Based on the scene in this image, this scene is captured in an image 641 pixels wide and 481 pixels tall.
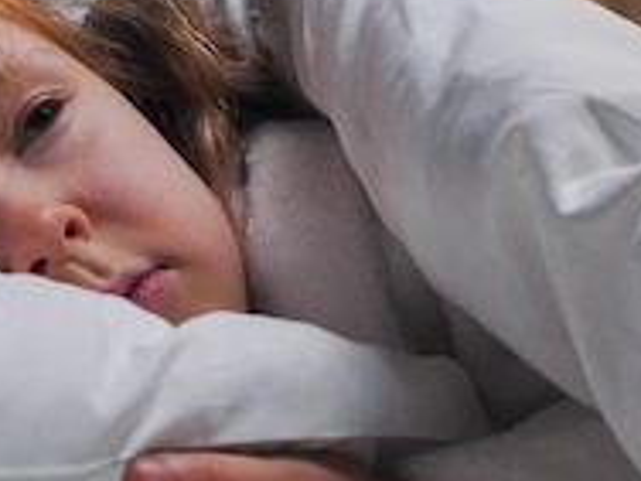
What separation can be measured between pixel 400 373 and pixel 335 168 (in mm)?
153

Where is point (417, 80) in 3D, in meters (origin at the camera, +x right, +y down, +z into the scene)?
(0.03, -0.05, 0.60)

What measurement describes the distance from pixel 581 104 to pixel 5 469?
8.0 inches

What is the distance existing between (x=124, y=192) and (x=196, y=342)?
15 centimetres

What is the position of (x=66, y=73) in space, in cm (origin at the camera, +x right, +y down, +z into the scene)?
(-11, -7, 76)

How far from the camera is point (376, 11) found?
2.20 ft

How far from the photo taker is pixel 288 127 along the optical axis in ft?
2.67

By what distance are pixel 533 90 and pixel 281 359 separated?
0.13 m

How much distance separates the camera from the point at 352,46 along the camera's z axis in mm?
678

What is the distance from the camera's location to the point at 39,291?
588mm

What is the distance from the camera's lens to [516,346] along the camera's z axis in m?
0.58

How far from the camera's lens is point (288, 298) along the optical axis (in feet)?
2.39

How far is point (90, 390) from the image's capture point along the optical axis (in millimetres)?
548

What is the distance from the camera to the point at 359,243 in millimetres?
722

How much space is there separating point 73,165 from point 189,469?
0.21 meters

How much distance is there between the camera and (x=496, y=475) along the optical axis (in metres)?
0.59

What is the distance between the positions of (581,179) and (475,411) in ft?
0.59

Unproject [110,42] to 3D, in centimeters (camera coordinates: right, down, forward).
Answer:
(-10, -10, 85)
